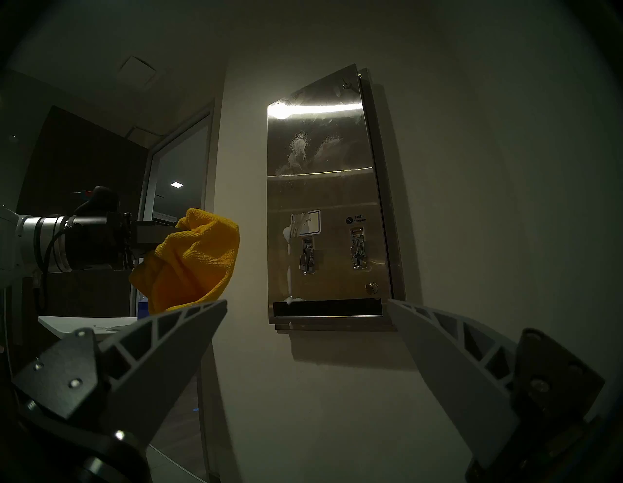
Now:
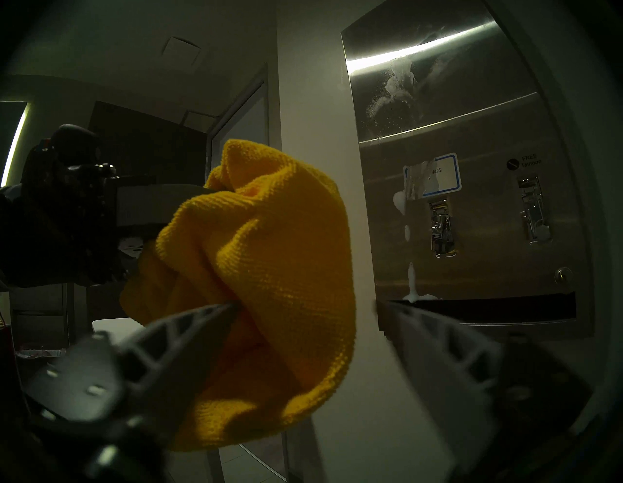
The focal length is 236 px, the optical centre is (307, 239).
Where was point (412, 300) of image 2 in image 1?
[289, 302]
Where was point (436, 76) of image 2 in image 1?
[318, 157]
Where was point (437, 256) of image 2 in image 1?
[304, 273]
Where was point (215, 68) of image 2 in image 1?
[167, 91]
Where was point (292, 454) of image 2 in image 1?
[210, 455]
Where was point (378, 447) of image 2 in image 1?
[271, 420]
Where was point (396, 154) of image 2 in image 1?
[287, 205]
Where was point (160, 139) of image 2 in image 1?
[103, 149]
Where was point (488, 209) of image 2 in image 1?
[333, 246]
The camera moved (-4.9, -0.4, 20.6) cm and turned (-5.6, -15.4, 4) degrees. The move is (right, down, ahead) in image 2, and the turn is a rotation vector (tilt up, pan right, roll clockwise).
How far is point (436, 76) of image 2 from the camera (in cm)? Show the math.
Match in image 1: (318, 157)
Lens distortion: too large to triangulate
Estimated depth ≈ 34.8 cm
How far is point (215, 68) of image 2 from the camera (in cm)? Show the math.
Match in image 1: (167, 91)
Lens distortion: too large to triangulate
Estimated depth ≈ 163.0 cm
